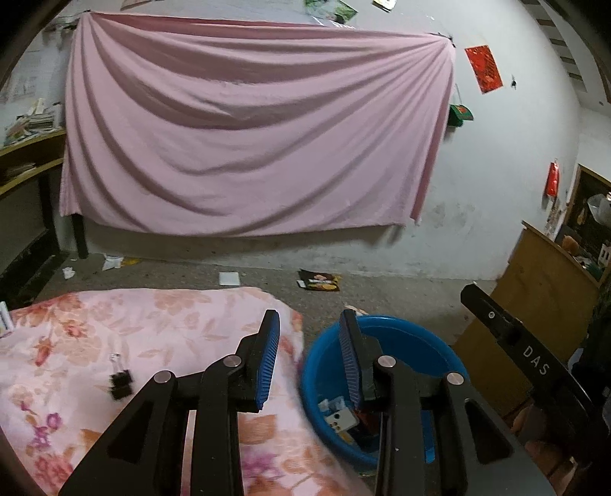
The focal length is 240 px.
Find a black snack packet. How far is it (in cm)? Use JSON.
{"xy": [319, 281], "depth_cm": 121.0}
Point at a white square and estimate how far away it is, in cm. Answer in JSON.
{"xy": [228, 278], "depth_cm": 107.1}
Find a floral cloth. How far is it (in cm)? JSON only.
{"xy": [114, 324], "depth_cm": 19.9}
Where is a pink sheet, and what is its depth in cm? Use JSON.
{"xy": [248, 126], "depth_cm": 78.9}
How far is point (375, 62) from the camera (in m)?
0.714
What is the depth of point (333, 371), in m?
0.394
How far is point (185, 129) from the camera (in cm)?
72.5
